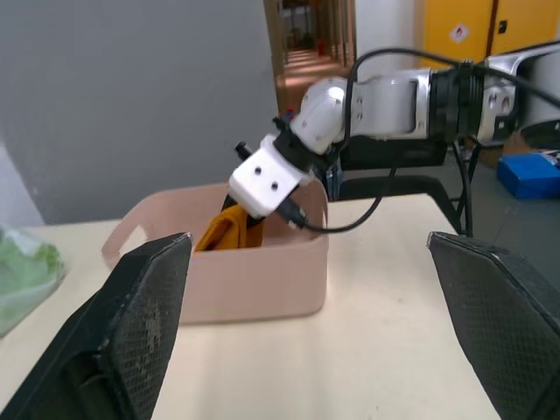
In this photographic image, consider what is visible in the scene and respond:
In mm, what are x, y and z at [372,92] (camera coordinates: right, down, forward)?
(77, -99, 290)

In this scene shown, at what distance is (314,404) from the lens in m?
0.274

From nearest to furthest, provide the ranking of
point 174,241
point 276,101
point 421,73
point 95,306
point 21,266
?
point 95,306
point 174,241
point 421,73
point 21,266
point 276,101

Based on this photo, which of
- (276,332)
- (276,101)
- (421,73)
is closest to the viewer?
(421,73)

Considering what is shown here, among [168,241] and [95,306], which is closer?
[95,306]

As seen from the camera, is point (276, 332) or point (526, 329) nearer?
point (526, 329)

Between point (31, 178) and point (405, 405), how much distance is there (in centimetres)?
81.3

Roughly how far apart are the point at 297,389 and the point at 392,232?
0.252 metres

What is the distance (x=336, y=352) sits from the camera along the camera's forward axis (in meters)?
0.313

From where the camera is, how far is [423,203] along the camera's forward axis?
517mm

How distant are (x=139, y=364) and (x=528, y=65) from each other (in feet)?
1.002

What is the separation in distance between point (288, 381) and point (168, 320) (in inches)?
9.83

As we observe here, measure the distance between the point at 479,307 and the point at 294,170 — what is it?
0.248 metres

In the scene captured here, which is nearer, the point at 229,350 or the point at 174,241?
the point at 174,241

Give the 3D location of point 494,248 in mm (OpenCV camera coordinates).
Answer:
(47, 8, 75)

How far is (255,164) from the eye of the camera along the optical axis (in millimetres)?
296

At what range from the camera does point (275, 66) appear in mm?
619

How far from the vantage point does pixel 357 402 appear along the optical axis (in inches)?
10.62

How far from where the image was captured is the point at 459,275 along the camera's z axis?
3.28 inches

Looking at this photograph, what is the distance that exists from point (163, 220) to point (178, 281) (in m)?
0.401

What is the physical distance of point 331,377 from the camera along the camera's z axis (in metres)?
0.292

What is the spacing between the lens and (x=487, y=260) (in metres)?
0.073

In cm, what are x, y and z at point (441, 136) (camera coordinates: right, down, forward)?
(13.5, -6.2, 28.9)
